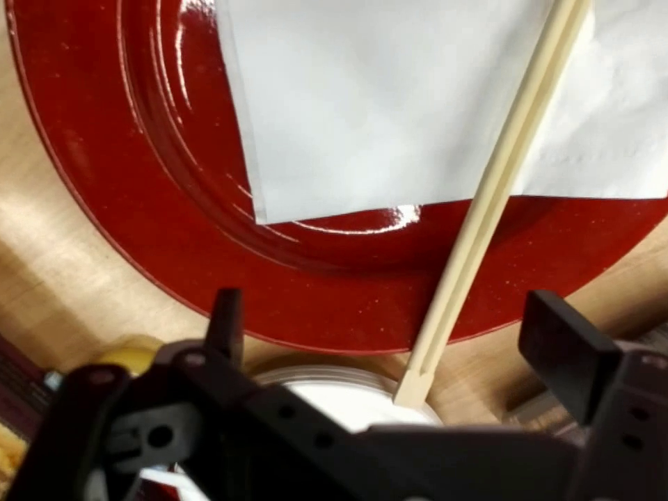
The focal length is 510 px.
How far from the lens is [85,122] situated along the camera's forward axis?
18.0cm

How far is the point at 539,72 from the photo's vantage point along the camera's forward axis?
7.31 inches

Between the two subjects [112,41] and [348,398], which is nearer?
[112,41]

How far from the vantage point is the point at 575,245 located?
0.22 m

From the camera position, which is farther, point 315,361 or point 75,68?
point 315,361

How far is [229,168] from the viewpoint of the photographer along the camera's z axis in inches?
8.28

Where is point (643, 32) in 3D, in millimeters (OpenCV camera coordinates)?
(108, -76, 188)

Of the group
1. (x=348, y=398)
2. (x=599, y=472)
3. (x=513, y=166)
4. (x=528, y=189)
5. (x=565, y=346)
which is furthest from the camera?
(x=348, y=398)

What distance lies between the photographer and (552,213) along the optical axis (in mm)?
222

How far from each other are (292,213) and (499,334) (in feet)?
0.42

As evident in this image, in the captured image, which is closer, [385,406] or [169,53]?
[169,53]

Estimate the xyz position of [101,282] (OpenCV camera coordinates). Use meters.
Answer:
(-0.111, 0.015, 0.236)

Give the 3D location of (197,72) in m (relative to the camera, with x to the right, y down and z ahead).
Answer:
(-0.052, -0.068, 0.192)

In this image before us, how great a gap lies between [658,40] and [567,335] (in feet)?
0.39

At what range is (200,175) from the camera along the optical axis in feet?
0.68

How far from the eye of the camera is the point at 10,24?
0.16m

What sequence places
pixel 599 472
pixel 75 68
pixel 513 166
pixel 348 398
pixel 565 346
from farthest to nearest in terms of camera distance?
1. pixel 348 398
2. pixel 513 166
3. pixel 75 68
4. pixel 565 346
5. pixel 599 472

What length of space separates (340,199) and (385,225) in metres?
0.02

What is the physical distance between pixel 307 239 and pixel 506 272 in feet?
0.29

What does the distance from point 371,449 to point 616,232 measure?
0.589 feet

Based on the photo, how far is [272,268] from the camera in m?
0.22

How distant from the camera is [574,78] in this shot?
0.20 meters

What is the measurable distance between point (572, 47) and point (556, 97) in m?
0.02
